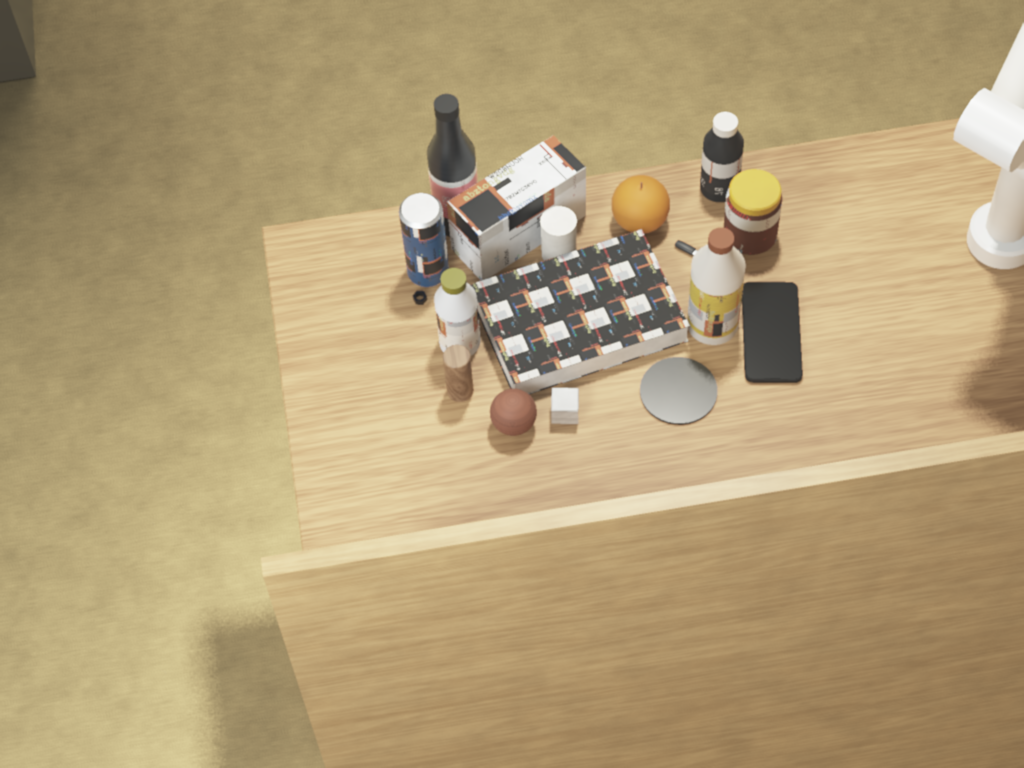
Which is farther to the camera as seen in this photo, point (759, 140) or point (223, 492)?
point (759, 140)

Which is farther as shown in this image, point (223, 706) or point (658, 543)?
point (223, 706)

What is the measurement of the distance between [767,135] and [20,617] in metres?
1.556

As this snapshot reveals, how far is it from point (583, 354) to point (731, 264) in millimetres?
213

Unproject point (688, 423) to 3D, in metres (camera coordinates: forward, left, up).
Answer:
(2.337, -0.212, -0.047)

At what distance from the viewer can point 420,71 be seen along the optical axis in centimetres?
364.1

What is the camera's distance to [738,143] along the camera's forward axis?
2.428m

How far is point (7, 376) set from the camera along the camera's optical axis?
331.8 cm

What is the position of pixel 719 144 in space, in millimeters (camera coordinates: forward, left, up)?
(2421, -258, 298)

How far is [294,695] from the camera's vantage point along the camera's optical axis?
9.826ft

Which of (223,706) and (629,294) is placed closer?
(629,294)

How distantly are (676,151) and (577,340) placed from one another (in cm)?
123.5

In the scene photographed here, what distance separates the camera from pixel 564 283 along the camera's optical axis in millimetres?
2408

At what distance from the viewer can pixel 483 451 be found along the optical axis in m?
2.328

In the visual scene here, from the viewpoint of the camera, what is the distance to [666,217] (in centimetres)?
246.1

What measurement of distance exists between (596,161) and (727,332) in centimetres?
119.2

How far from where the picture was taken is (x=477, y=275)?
96.74 inches
